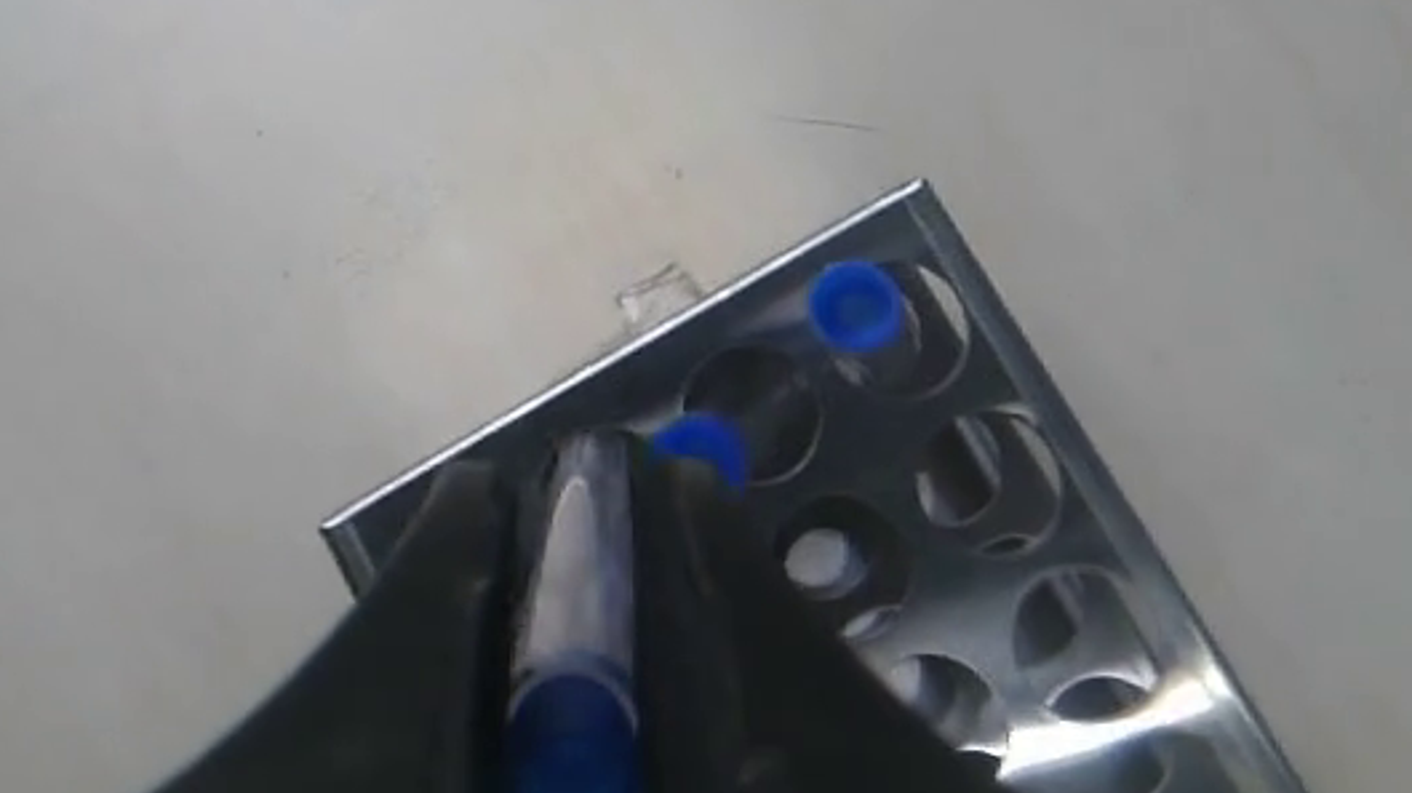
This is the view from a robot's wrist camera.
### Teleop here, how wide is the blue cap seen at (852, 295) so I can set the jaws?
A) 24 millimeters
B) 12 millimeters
B) 12 millimeters

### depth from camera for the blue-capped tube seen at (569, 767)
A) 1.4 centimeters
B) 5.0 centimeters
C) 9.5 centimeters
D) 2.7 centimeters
C) 9.5 centimeters

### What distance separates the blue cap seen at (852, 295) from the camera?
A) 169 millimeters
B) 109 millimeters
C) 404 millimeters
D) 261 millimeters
A) 169 millimeters

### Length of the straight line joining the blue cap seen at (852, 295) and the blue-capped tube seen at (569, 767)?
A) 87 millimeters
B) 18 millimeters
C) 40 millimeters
A) 87 millimeters

